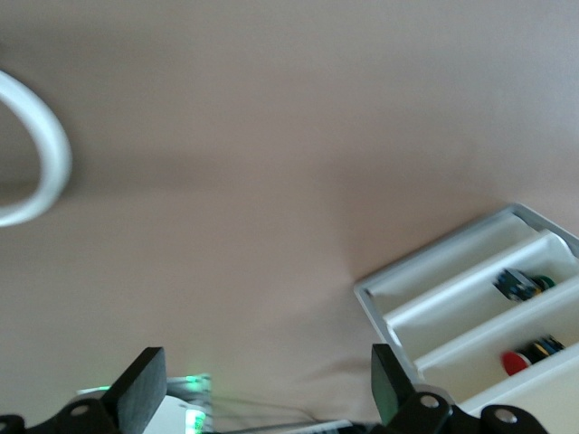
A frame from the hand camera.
Please tell me the depth of the round red cap at (516, 363) as seen from the camera. No need to be exact. Use a full sentence.
Answer:
The camera sees the round red cap at (516, 363) at a depth of 39 cm.
What is the depth value of the spot at (261, 421)? No need to be exact. Use a full sentence.
Answer:
In camera coordinates, the spot at (261, 421) has a depth of 71 cm.
For the spot at (344, 130) and the spot at (140, 391), how much farther from the camera is the first? No need to be exact. Use a full sentence.
Answer:
The depth of the spot at (344, 130) exceeds that of the spot at (140, 391) by 27 cm.
Find the distance between the spot at (559, 63) and the camera. No need to be exact. Use a full sentence.
Answer:
The distance between the camera and the spot at (559, 63) comes out to 41 cm.
